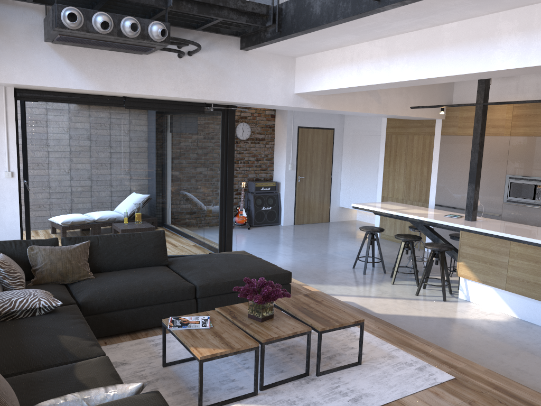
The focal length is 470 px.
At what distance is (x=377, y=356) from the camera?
141 inches

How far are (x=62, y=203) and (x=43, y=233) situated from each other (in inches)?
17.8

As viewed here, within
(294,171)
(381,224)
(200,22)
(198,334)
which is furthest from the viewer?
(294,171)

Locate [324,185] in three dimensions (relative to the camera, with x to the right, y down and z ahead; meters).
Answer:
(1.20, -0.56, 10.53)

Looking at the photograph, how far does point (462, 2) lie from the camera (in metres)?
3.47

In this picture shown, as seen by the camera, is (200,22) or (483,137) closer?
(200,22)

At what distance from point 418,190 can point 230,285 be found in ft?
16.6

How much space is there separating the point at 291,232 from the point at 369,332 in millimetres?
5429

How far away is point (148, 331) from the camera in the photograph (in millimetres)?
3900

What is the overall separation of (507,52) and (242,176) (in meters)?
6.76

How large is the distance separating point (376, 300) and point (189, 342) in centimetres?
313

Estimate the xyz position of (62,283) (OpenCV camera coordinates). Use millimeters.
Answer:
(-1750, 618, 3944)

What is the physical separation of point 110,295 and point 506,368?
3309 millimetres

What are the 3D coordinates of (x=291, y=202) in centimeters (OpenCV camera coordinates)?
(45, -16, 1013)

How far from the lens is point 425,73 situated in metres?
4.30

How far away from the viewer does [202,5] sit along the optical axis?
14.9 ft

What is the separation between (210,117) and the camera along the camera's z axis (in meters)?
6.15

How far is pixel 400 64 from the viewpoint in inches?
179

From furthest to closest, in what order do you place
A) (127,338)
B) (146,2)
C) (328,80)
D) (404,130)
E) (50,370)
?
(404,130) → (328,80) → (146,2) → (127,338) → (50,370)

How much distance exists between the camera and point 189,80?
5.29 metres

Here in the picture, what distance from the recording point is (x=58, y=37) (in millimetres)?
4226

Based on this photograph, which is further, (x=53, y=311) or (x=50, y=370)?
(x=53, y=311)
